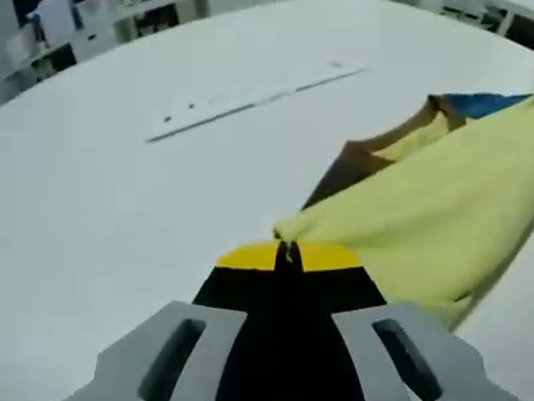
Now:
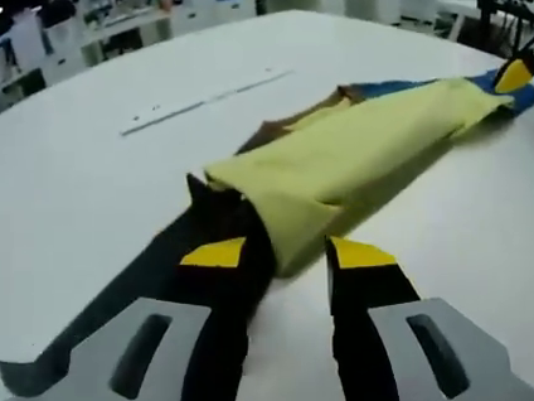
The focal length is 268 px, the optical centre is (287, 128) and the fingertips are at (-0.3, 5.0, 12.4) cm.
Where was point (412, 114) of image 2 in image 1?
[522, 150]
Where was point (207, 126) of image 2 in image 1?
[261, 134]
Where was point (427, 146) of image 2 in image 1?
out of view
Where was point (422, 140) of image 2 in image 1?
out of view
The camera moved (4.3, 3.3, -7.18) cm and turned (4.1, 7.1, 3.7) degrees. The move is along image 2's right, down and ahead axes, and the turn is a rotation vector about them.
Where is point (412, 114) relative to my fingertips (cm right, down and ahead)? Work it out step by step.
In image 1: (522, 150)
Lens distortion: too large to triangulate
Depth by eye ≈ 24.8 cm
Right of the camera ≈ 12.6 cm
Down from the camera ≈ -1.5 cm
Offset = (right, down, depth) − fingertips = (12.6, -1.5, 24.8) − (-0.3, 5.0, 12.4) = (12.9, -6.5, 12.4) cm
If I closed now, would that point be between the fingertips? no
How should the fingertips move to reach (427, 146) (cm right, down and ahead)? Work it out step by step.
In image 1: out of view, so can't triangulate
Depth by eye ≈ 22.9 cm
Right of the camera ≈ 13.3 cm
Down from the camera ≈ 1.7 cm
Offset = (right, down, depth) − fingertips = (13.3, 1.7, 22.9) − (-0.3, 5.0, 12.4) = (13.6, -3.3, 10.5) cm
If I closed now, would that point be between the fingertips? no
